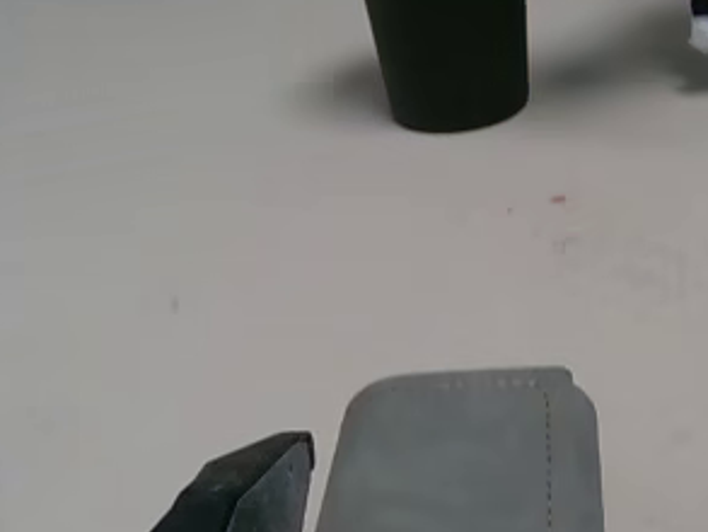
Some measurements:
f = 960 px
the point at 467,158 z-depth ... 37.6 cm
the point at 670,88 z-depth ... 39.7 cm
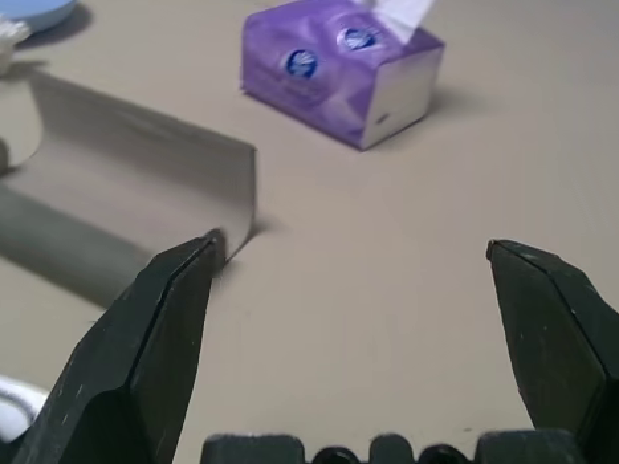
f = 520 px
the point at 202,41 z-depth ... 49.3 cm
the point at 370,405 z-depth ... 20.9 cm
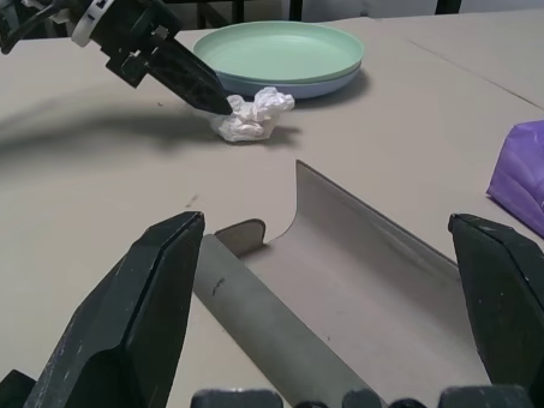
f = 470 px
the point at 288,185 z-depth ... 35.6 cm
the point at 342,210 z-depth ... 27.0 cm
